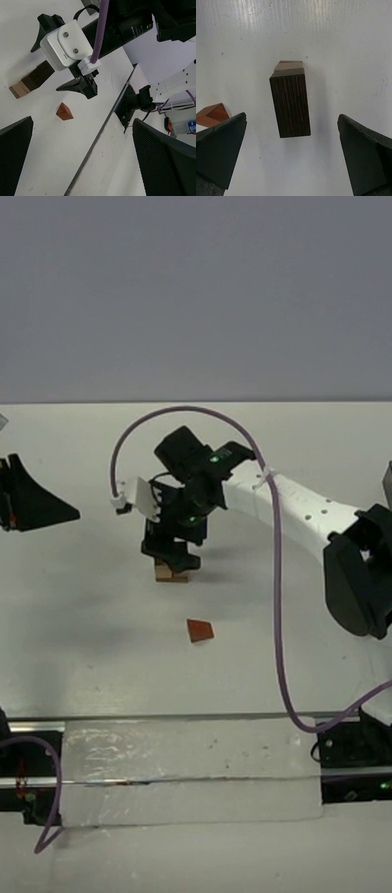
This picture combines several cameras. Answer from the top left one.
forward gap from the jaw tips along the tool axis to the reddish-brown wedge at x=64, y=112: 0.168 metres.
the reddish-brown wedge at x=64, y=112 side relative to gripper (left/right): Left.
